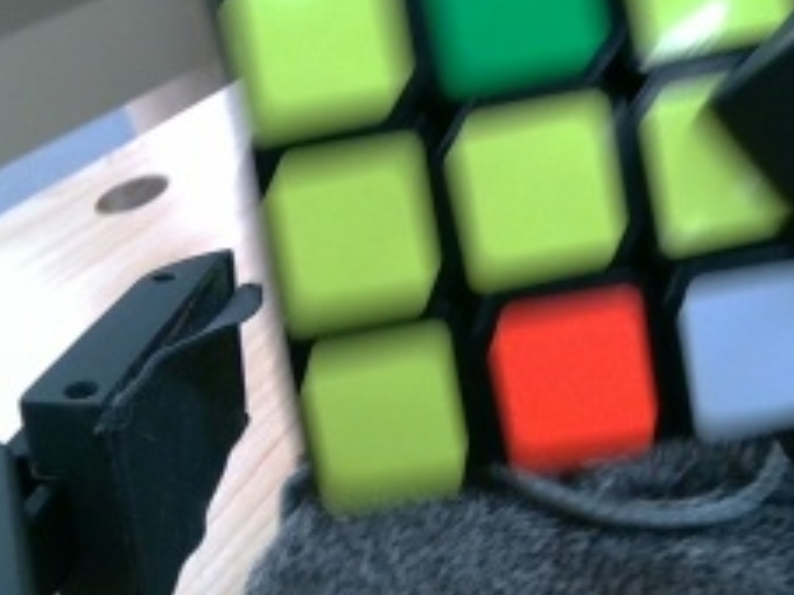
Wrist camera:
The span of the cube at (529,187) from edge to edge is 14 mm.
